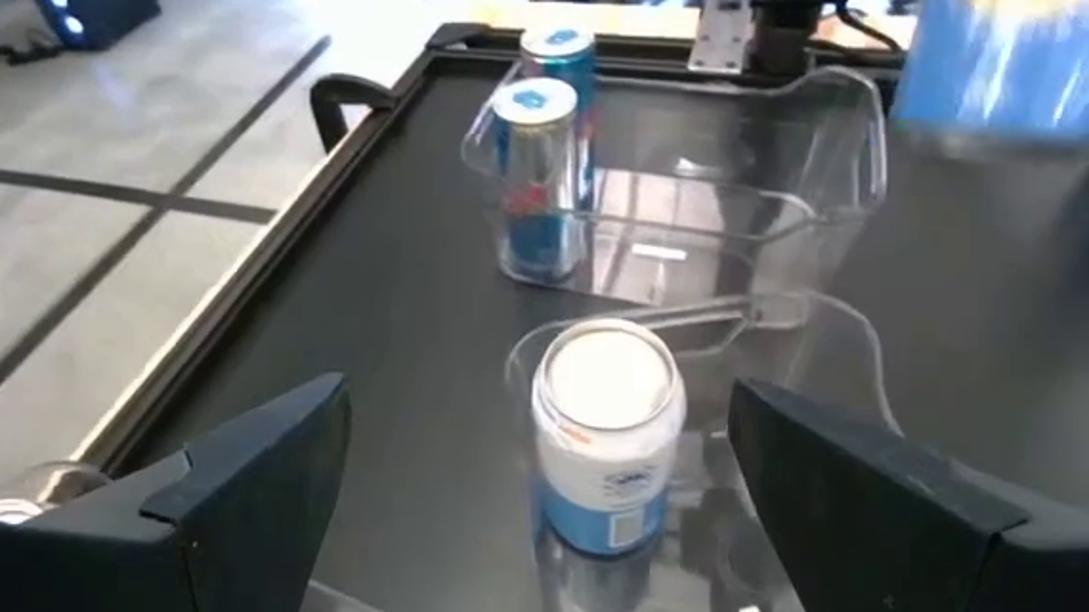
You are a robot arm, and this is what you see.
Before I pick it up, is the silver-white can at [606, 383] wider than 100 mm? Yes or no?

no

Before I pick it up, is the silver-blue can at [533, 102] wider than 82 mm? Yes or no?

no

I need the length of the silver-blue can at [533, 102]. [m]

0.144 m

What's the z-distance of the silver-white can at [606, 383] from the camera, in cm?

26.1 cm

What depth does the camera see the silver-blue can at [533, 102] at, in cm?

38.3 cm

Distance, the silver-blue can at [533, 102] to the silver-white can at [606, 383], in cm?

20.0 cm

